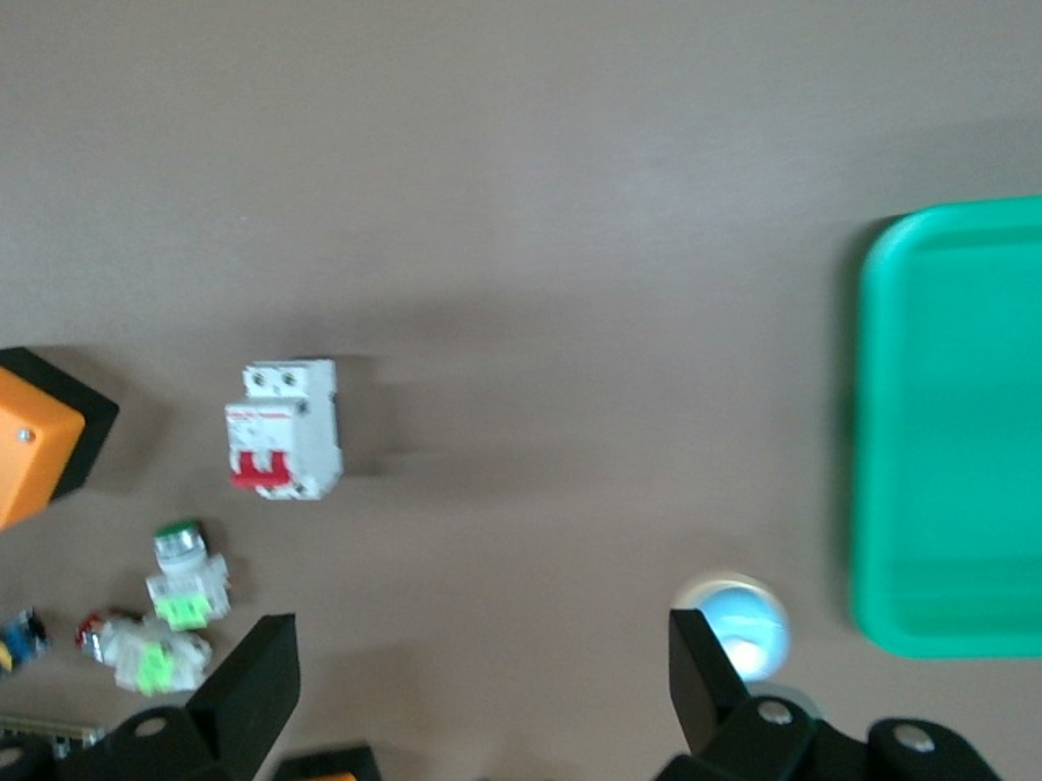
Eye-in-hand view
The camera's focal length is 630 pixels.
Q: To put the green tray near x=950, y=350 where the circuit breaker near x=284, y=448 is, should it go right or left in the photo?
A: left
Q: Considering only width, is the circuit breaker too wide to pass between fingers opened to 9 centimeters? Yes or no?
A: no
